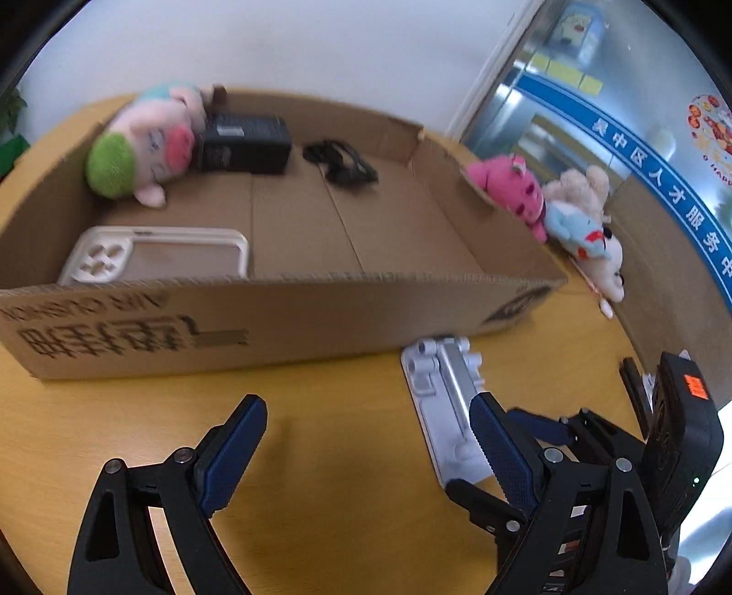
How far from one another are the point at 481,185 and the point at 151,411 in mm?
634

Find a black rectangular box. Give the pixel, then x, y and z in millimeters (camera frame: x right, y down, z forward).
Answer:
(248, 143), at (-123, -181, 232)

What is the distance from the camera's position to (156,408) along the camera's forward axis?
0.393ft

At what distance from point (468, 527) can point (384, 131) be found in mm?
501

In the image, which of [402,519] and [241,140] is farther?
[241,140]

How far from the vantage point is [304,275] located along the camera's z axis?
0.332 ft

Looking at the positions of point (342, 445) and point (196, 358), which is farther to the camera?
point (342, 445)

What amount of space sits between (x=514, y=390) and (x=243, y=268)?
0.822 ft

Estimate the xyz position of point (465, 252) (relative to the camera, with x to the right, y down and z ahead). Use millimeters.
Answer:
(121, -80, 327)

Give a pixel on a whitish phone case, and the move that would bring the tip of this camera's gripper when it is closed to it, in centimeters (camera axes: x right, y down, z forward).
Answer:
[154, 253], offset (-16.0, -8.3, 3.4)

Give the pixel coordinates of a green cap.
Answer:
[111,166]

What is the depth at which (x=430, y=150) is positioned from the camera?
1.267 ft

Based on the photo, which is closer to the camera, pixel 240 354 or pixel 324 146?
pixel 240 354

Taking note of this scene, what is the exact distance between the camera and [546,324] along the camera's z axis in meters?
0.328

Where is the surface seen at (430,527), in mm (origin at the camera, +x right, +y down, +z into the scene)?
(39, 130, 136)

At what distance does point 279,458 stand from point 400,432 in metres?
0.078

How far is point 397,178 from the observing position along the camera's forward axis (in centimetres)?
38.9

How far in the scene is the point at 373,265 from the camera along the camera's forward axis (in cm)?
24.6

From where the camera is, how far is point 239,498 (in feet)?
0.372

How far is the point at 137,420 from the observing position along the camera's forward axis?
111 mm
